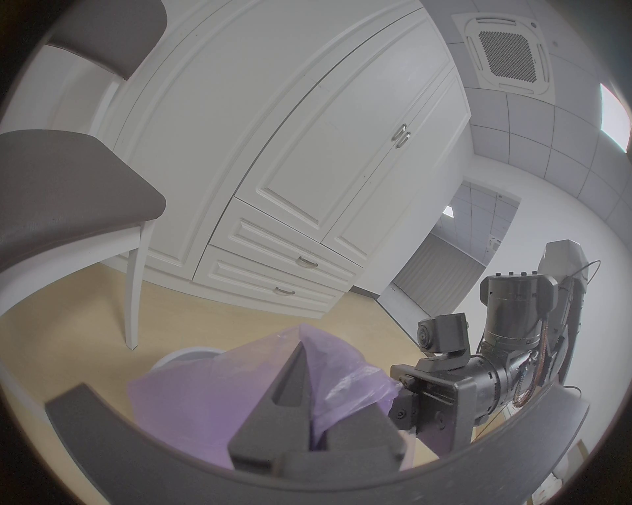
> Determine whether point (367, 272) is positioned farther from the camera than point (365, 334).
yes
> How far back from the lens is point (202, 134), in centimetres?
Roughly 34.9 cm from the viewpoint.
> How far would I have to move to get from point (369, 225) to point (417, 168) in a straight line, in centimetres?
I get 40.9 cm.
> Let me know the depth of point (369, 225). Measure in centimetres.
Around 81.1 cm.
> need distance point (365, 334) to point (236, 132)
Measure in centimetres.
About 151.1 cm.
> Assess if point (417, 168) is at a larger distance from the camera than point (236, 132).
yes
> What's the z-distance of point (222, 203) from the camera, in centimetres?
I'd say 47.7 cm.
